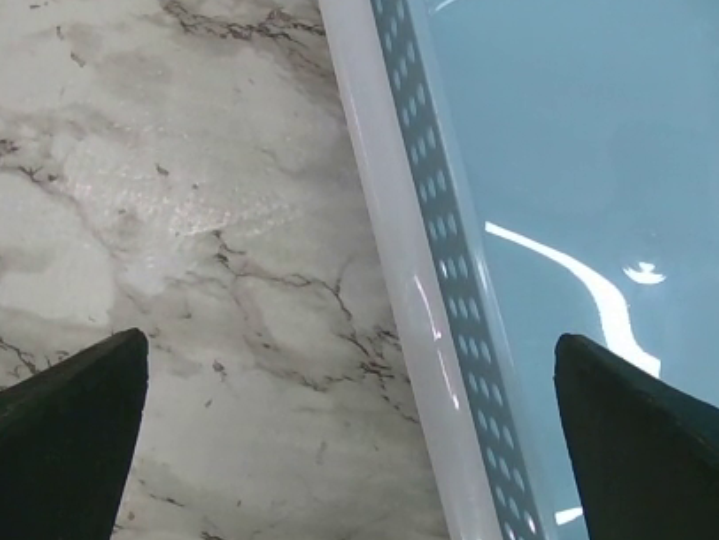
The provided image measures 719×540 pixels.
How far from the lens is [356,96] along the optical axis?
18.8cm

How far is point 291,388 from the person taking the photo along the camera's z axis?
0.930ft

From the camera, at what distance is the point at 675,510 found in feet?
0.289

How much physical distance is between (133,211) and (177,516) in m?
0.121

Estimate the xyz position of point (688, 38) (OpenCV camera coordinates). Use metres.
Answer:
(0.150, -0.106, 0.309)

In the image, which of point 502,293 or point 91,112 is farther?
point 502,293

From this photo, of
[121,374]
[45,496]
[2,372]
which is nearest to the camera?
[45,496]

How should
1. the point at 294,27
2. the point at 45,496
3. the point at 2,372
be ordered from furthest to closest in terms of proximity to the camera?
the point at 294,27, the point at 2,372, the point at 45,496

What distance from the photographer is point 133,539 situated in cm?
27.1

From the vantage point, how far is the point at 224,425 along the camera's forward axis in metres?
0.279

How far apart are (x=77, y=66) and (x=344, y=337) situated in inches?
5.97

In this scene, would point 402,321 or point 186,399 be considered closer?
point 402,321

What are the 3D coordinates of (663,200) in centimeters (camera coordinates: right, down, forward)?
(13.7, -3.1, 30.9)

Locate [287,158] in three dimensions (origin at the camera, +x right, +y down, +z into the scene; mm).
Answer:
(-29, -46, 287)

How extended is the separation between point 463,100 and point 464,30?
0.029 metres

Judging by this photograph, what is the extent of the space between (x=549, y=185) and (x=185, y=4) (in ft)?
0.564

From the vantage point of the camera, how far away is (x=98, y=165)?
0.902ft

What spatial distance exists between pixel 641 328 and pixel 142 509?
224mm

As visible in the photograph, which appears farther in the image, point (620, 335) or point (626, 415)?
point (620, 335)

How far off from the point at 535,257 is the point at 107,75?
193mm

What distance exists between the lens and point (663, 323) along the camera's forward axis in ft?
1.009

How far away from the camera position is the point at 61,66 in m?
0.274

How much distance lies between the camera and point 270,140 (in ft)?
0.939
